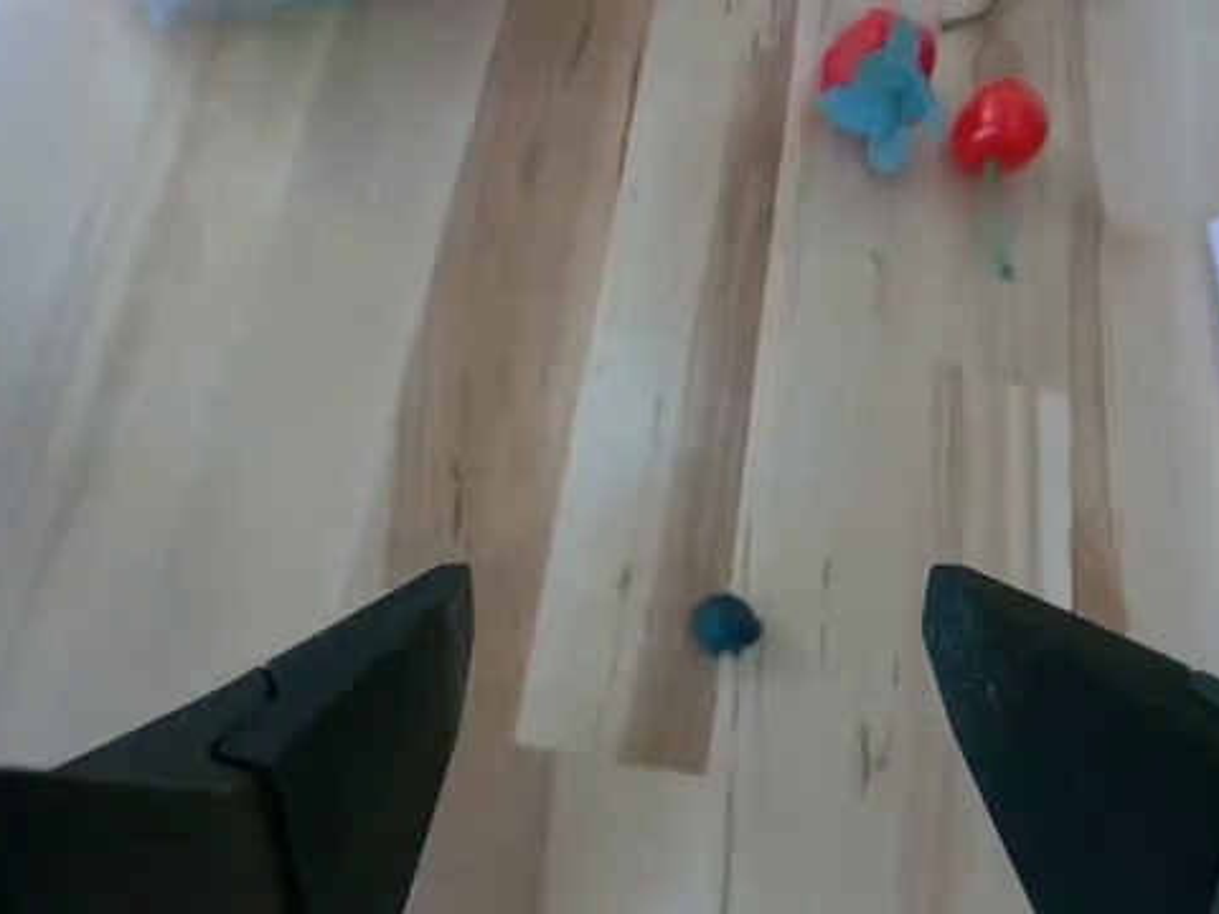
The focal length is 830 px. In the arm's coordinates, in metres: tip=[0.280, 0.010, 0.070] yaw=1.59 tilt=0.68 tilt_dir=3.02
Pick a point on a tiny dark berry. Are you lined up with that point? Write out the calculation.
Tiny dark berry: pixel (725, 623)
Spot straight below the gripper: (648, 666)
Offset right in the picture ≈ 0.016 m
Offset up in the picture ≈ 0.009 m
Picture right, in the arm's axes = (cos(yaw), sin(yaw)) = (cos(1.59), sin(1.59)) = (-0.019, 1.000)
Picture up, in the arm's axes = (-sin(yaw), cos(yaw)) = (-1.000, -0.019)
Move = offset right · picture right + offset up · picture up = 0.016 · (-0.019, 1.000) + 0.009 · (-1.000, -0.019) = (-0.009, 0.016) m
Goal = tip + move = (0.280, 0.010) + (-0.009, 0.016) = (0.271, 0.026) m
Length of the move = √((-0.009)² + 0.016²) = 0.018 m
Lined up (within 0.02 m)? 0.018 < 0.02, so yes
